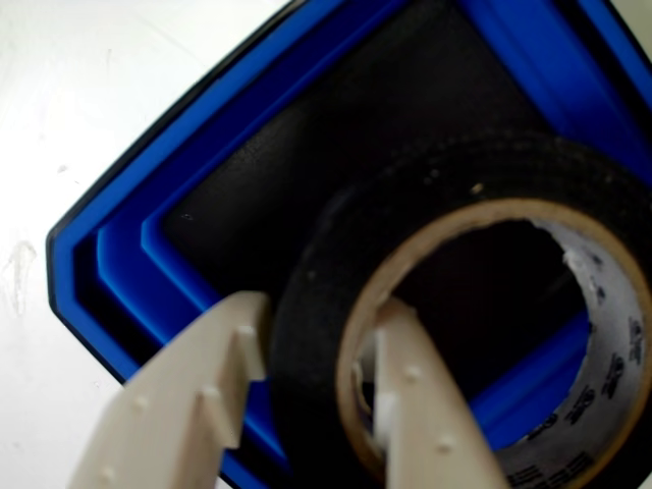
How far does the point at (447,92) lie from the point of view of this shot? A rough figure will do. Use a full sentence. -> The depth of the point at (447,92) is 14 cm.
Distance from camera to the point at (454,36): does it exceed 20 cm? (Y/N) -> N
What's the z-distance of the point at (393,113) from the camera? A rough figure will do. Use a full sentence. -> The point at (393,113) has a depth from the camera of 15 cm.
